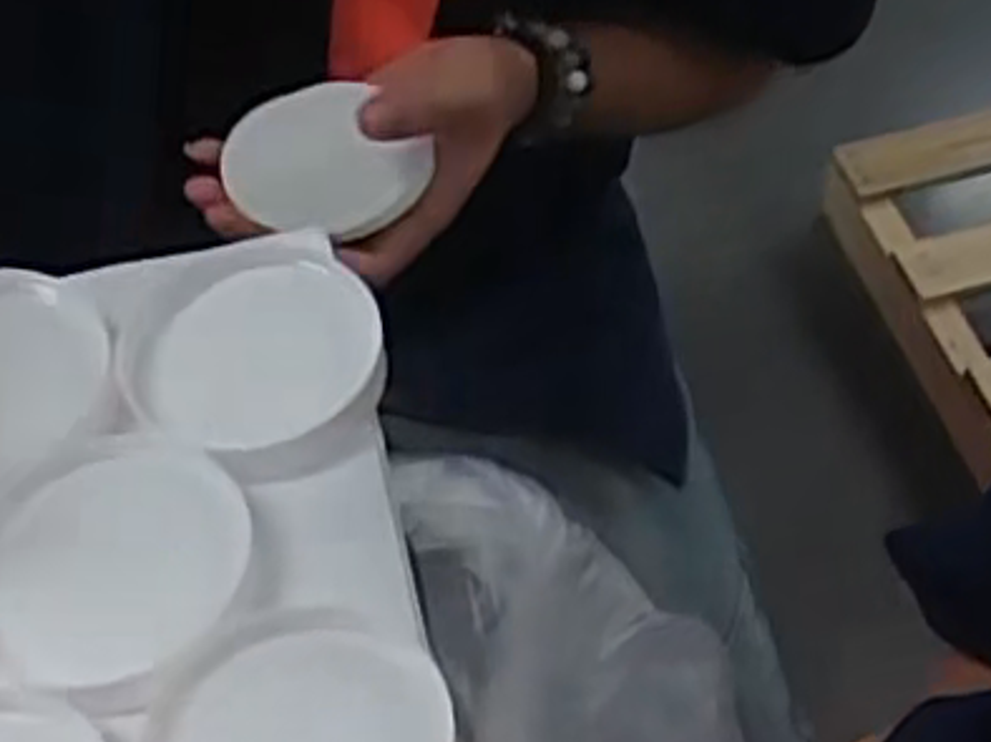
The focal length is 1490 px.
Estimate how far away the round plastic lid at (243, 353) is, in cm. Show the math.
Edges: (136, 355), (384, 355)
Real size ~ 7.6 cm
Size in the image = 384 - 136 = 248 px
Depth = focal length * real size / size in the image = 1490 * 7.6 / 248 = 45.7 cm
